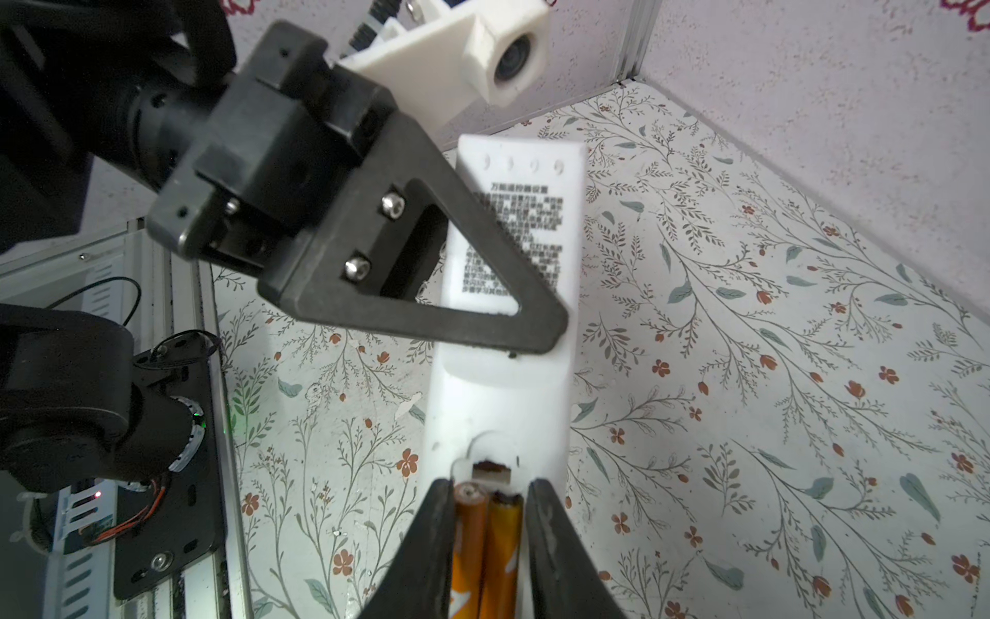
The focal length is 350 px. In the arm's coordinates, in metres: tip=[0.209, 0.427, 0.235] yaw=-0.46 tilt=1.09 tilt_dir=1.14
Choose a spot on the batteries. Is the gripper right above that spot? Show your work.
Batteries: pixel (485, 540)
Spot straight below the gripper: (488, 501)
Offset right in the image ≈ -0.001 m
Offset up in the image ≈ -0.008 m
Image right, in the arm's axes = (cos(yaw), sin(yaw)) = (cos(-0.46), sin(-0.46)) = (0.896, -0.444)
Image up, in the arm's axes = (-sin(yaw), cos(yaw)) = (0.444, 0.896)
Move = offset right × image right + offset up × image up = -0.001 × (0.896, -0.444) + (-0.008) × (0.444, 0.896) = (-0.004, -0.007) m
Target = tip + move = (0.209, 0.427) + (-0.004, -0.007) = (0.205, 0.420) m
Distance to move = √((-0.004)² + (-0.007)²) = 0.008 m
Lined up (within 0.02 m)? 0.008 < 0.02, so yes
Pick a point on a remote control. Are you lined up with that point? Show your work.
Remote control: pixel (503, 396)
Spot straight below the gripper: (488, 501)
Offset right in the image ≈ 0.005 m
Offset up in the image ≈ 0.027 m
Image right, in the arm's axes = (cos(yaw), sin(yaw)) = (cos(-0.46), sin(-0.46)) = (0.896, -0.444)
Image up, in the arm's axes = (-sin(yaw), cos(yaw)) = (0.444, 0.896)
Move = offset right × image right + offset up × image up = 0.005 × (0.896, -0.444) + 0.027 × (0.444, 0.896) = (0.016, 0.022) m
Target = tip + move = (0.209, 0.427) + (0.016, 0.022) = (0.225, 0.449) m
Distance to move = √(0.016² + 0.022²) = 0.027 m
Lined up (within 0.02 m)? 0.027 ≥ 0.02, so no
